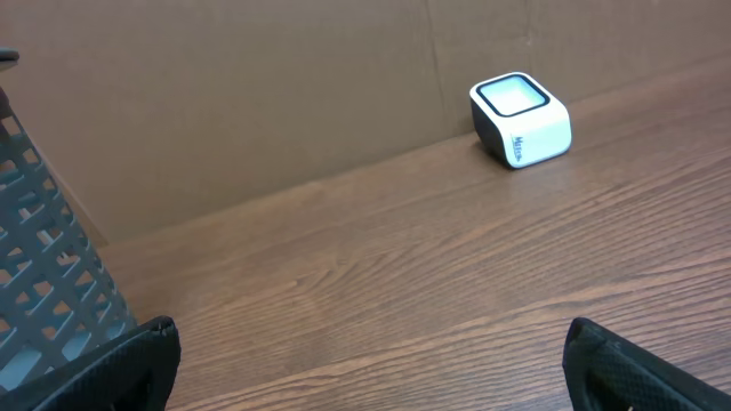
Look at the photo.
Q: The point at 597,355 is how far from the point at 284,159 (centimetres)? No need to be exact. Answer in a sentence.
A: Going straight from the point at 284,159 to the point at 597,355 covers 58 centimetres.
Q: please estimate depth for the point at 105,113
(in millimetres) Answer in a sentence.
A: Seen from the camera, the point at 105,113 lies at a depth of 557 millimetres.
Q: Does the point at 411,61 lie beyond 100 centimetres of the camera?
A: No.
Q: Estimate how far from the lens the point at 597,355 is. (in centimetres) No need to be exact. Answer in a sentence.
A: The point at 597,355 has a depth from the camera of 8 centimetres.
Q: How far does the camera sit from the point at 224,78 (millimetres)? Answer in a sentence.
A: The depth of the point at 224,78 is 548 millimetres.
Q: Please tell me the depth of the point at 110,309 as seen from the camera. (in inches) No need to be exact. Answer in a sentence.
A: The camera is separated from the point at 110,309 by 11 inches.
